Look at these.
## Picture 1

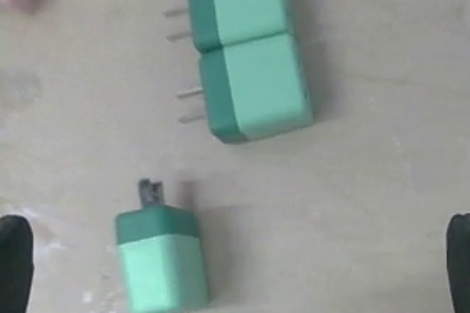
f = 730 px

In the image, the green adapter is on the left.
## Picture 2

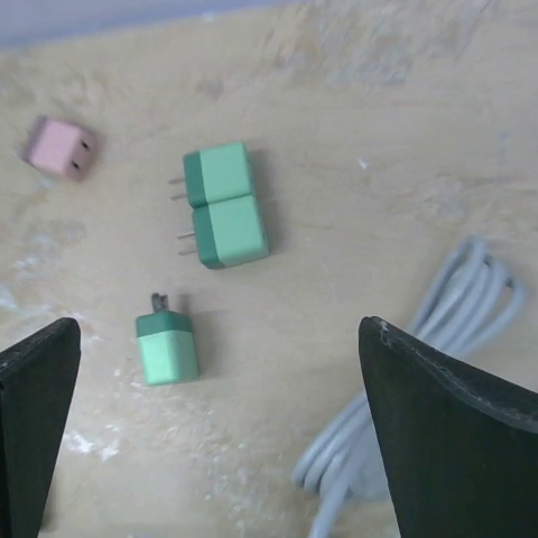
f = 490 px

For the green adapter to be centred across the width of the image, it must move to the right.
